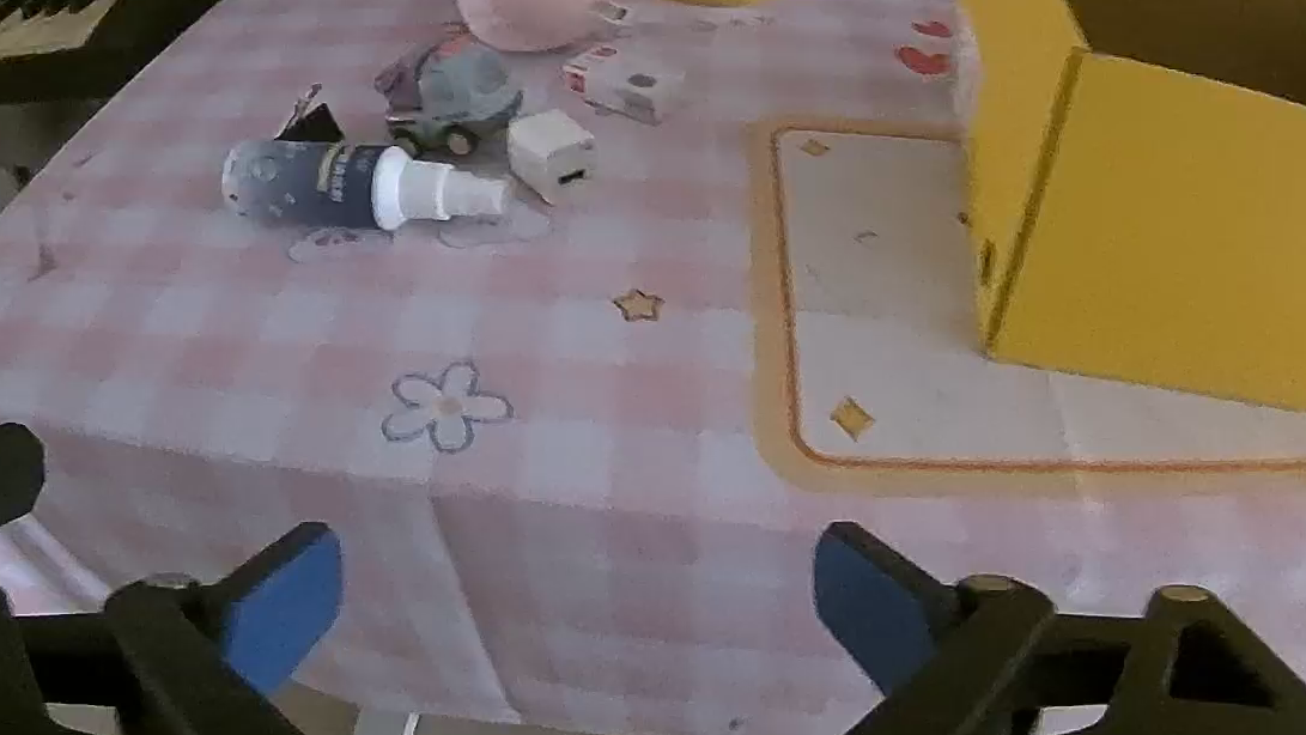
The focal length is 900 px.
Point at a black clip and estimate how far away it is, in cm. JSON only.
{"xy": [308, 121], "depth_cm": 38.5}
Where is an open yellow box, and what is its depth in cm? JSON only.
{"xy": [1239, 175], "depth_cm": 20.5}
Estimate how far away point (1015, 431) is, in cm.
26.0
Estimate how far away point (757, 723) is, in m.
0.331
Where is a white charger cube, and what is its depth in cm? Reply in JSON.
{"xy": [551, 157], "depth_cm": 34.4}
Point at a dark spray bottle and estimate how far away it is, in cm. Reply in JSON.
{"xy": [353, 183], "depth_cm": 32.9}
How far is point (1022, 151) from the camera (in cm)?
25.3
